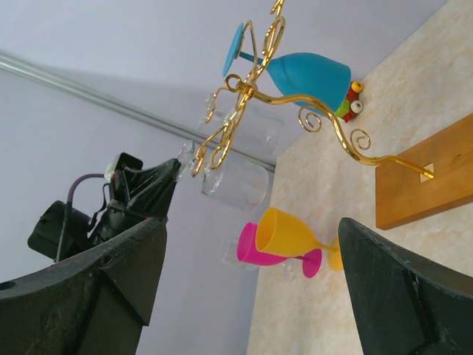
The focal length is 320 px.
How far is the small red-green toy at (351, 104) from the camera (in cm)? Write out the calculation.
Actual size: about 10.2 cm
Edge pixels: (343, 120), (363, 84)
Size in pixels = sqrt((363 - 343)^2 + (120 - 84)^2) = 41 px
Depth = focal length * actual size / size in pixels = 320 * 10.2 / 41 = 79.6 cm
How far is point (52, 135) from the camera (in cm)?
90.1
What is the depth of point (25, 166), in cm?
84.4
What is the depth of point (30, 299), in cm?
6.1
